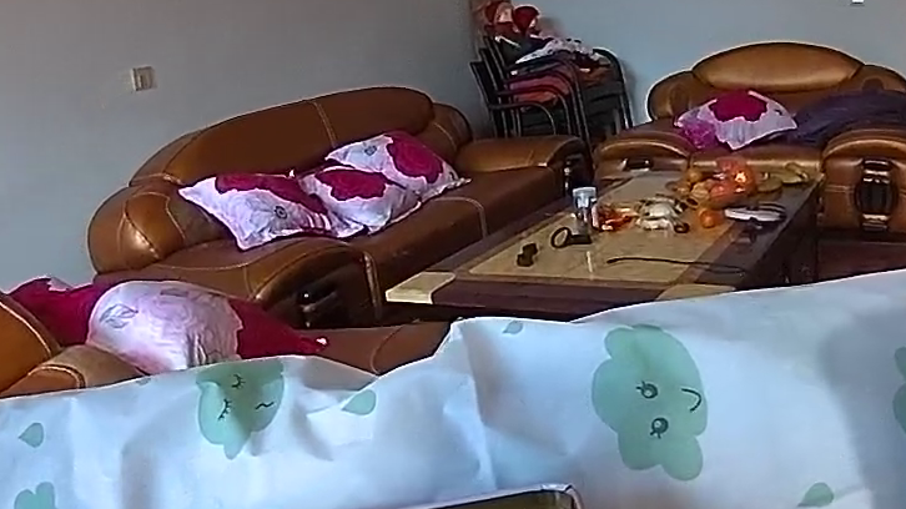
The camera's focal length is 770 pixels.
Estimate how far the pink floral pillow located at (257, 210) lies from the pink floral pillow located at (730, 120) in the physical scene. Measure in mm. 2179 millimetres
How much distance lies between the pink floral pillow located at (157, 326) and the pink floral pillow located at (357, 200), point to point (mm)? 1465 millimetres
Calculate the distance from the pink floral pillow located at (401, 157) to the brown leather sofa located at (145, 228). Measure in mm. 1147 millimetres
